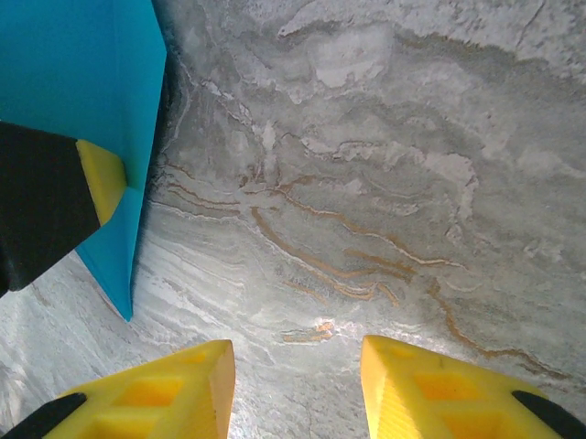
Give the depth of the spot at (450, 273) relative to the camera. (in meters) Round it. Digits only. 0.10
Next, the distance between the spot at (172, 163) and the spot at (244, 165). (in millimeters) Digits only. 41
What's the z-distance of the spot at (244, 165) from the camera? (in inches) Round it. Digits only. 5
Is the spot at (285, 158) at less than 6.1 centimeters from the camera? No
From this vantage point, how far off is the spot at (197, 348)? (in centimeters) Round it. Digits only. 8
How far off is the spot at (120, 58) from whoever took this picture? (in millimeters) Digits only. 161
